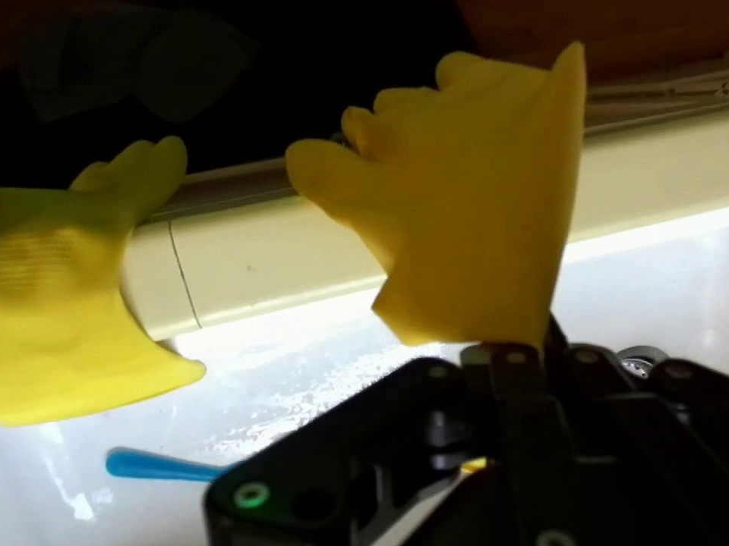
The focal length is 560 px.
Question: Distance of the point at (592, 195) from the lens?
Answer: The point at (592, 195) sits about 0.288 m away.

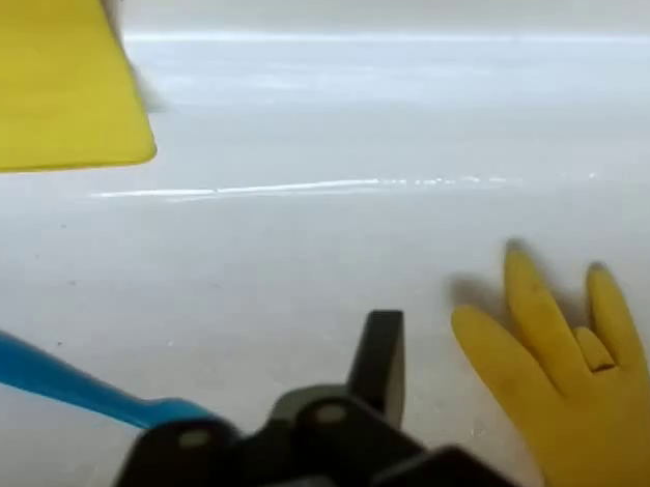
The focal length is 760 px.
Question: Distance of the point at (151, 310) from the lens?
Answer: The point at (151, 310) sits about 0.439 m away.

